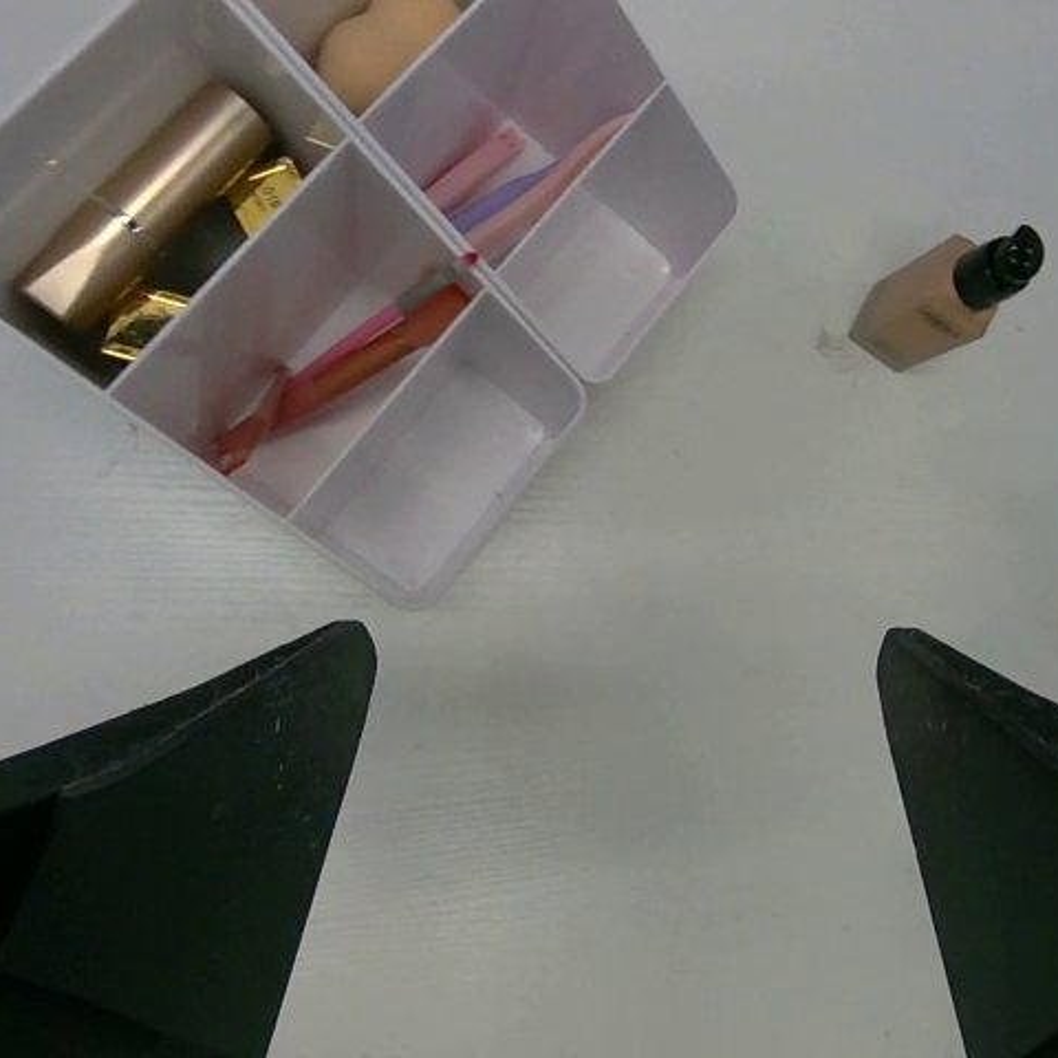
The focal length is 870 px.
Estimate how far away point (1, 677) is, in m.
0.30
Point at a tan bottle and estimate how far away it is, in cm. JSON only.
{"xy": [933, 307], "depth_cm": 34.3}
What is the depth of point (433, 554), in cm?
34.0
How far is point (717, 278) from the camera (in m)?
0.38
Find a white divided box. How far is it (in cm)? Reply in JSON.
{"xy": [404, 474], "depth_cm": 33.7}
